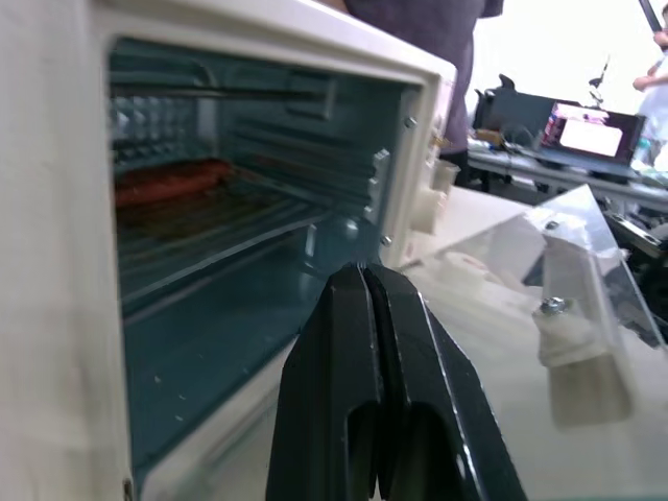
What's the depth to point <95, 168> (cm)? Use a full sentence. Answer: From where the picture was taken, point <95, 168> is about 11.4cm away.
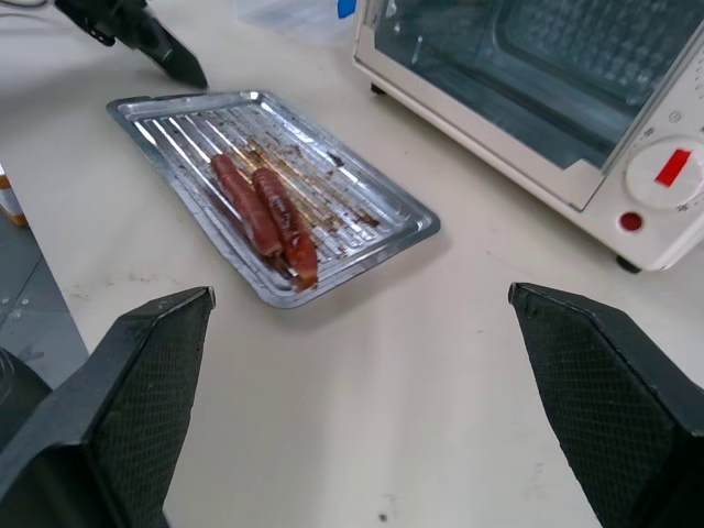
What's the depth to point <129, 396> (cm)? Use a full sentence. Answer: From where the picture was taken, point <129, 396> is about 6.3cm away.
